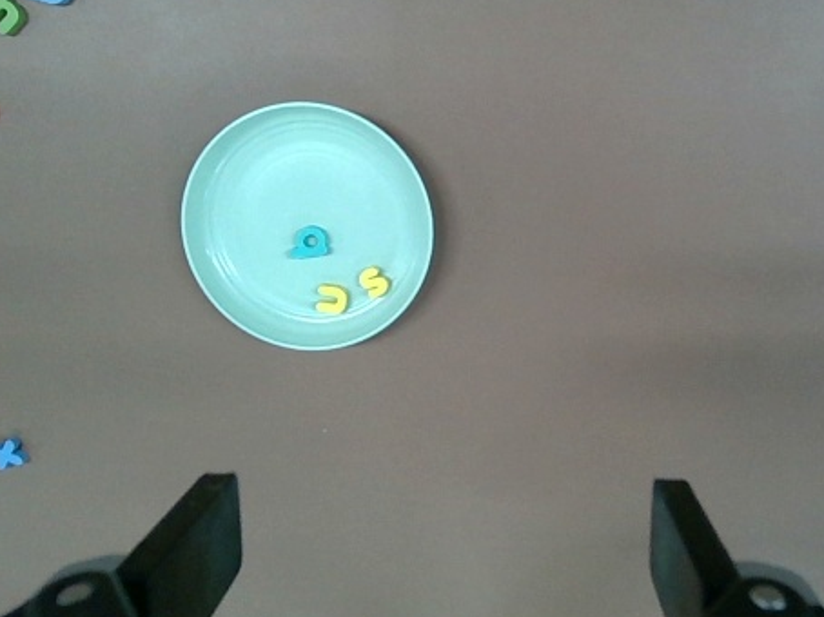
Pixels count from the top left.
finger-to-blue plate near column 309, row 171 gap ... 0.44m
